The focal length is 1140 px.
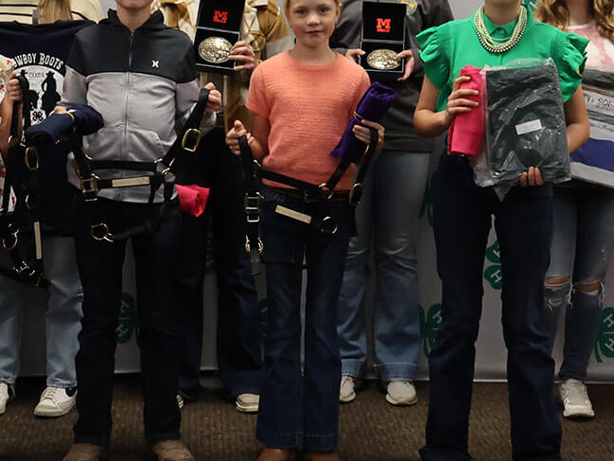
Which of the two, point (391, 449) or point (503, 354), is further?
point (503, 354)

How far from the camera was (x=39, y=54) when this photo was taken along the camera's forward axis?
3.66 meters

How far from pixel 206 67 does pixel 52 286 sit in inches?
46.9

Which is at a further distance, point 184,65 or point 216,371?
point 216,371

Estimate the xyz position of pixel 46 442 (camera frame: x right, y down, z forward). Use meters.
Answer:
(-0.83, 0.68, 3.61)

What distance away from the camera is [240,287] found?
4055mm

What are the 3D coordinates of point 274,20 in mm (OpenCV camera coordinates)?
(-113, -733, 3946)

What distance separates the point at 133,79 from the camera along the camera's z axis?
315 centimetres

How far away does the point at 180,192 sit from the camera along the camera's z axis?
315 centimetres

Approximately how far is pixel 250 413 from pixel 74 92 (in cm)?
140

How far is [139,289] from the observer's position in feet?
10.9

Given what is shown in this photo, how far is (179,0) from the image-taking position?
150 inches

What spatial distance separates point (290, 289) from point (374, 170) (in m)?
1.02

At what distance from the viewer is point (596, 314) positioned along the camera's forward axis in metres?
4.25

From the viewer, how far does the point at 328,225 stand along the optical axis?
321cm

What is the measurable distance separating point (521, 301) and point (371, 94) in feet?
2.37

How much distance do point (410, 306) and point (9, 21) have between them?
1.80 m

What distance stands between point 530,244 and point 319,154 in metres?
0.63

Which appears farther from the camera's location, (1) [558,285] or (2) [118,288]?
(1) [558,285]

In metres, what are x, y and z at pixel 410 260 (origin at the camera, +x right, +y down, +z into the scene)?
(0.38, 0.11, 4.28)

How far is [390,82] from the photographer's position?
3380mm
